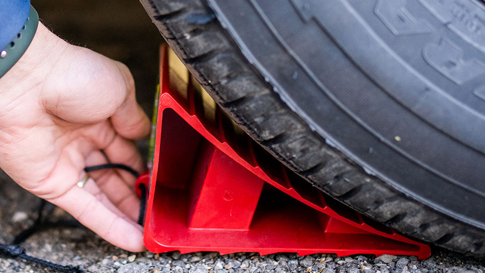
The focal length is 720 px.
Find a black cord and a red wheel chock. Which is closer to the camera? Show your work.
Black cord: at (59, 224), depth ≈ 52.8 cm
Red wheel chock: at (239, 188), depth ≈ 45.2 cm
Compare the depths: 45.2 < 52.8
Answer: red wheel chock
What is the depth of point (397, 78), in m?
0.380
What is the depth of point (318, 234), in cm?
45.6
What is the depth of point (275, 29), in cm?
37.7
